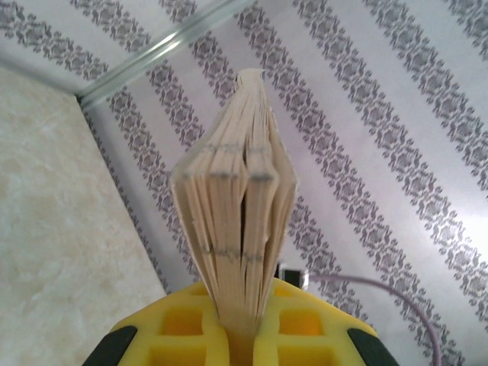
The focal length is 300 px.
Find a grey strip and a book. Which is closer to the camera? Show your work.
Grey strip: at (444, 226), depth ~ 64.6 cm
Book: at (234, 183), depth ~ 5.3 cm
Depths: 5.3 < 64.6
Closer: book
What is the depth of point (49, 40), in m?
0.607
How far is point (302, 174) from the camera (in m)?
0.702
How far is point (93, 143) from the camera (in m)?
0.716
